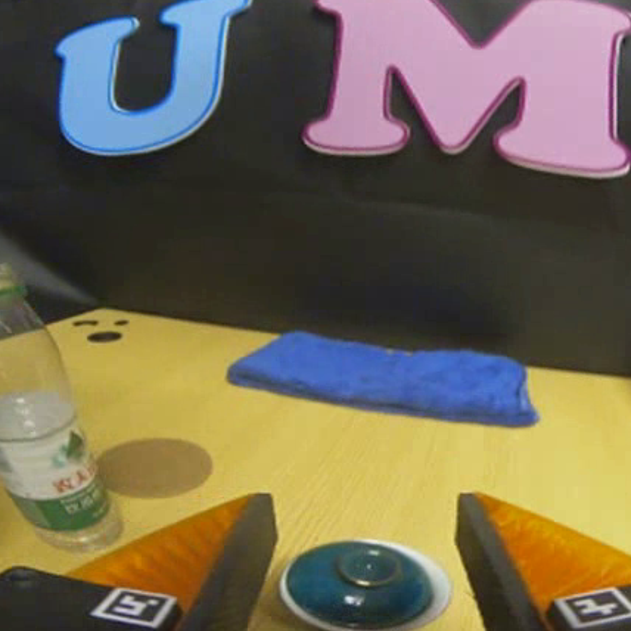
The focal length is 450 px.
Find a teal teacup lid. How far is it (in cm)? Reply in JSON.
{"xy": [361, 584], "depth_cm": 18.6}
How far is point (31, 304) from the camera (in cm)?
61.9
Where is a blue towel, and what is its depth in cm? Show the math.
Pixel: (460, 385)
Edges: (239, 360), (526, 393)
Size in the image = sqrt((526 - 239)**2 + (393 - 360)**2) = 289 px
Actual size ~ 33.3 cm
Distance = focal length * actual size / size in the image = 450 * 33.3 / 289 = 51.9 cm
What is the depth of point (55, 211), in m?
0.545
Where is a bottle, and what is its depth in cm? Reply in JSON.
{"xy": [8, 363], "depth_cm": 15.8}
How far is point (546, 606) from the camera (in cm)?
7.7
